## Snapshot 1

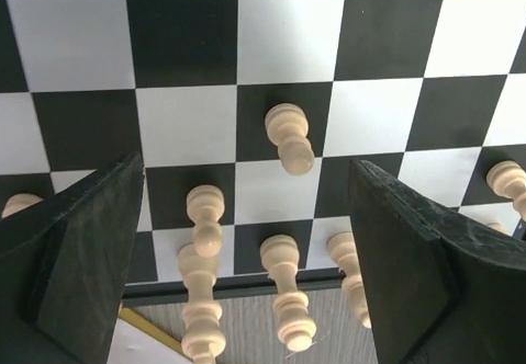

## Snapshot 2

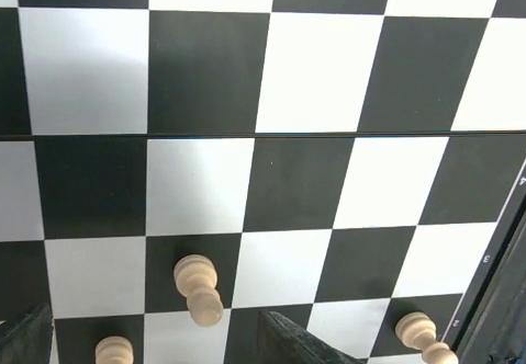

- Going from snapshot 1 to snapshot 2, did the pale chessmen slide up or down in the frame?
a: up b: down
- b
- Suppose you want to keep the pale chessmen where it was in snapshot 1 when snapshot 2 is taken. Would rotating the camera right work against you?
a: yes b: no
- a
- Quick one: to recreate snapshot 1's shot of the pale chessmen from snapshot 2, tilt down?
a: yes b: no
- a
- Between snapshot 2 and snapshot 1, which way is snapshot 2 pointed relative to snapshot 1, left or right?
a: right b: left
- a
